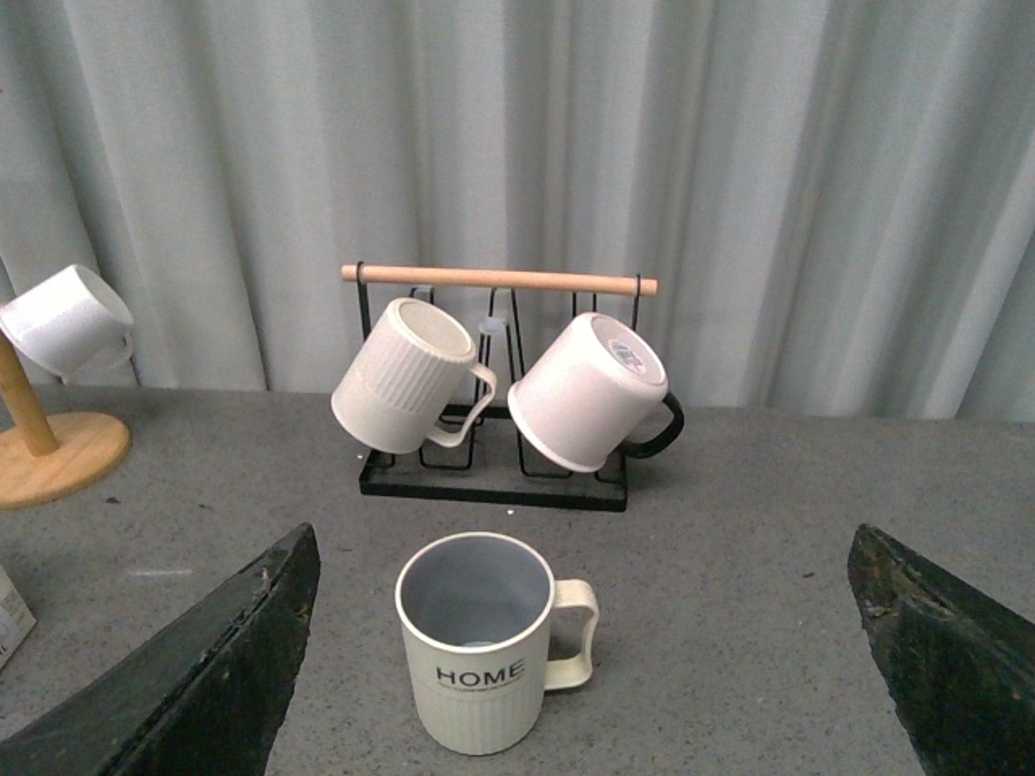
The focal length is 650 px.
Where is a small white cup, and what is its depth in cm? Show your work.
Position in the image: (70, 322)
Endpoints: (29, 356), (120, 298)
Size in the image = sqrt((120 - 29)^2 + (356 - 298)^2) = 108 px
Real size: about 8.8 cm
Depth = focal length * real size / size in the image = 650 * 8.8 / 108 = 53.0 cm
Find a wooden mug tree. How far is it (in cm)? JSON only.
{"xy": [52, 456], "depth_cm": 57.8}
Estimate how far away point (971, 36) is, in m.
0.51
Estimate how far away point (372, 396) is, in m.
0.48
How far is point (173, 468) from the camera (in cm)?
58.5
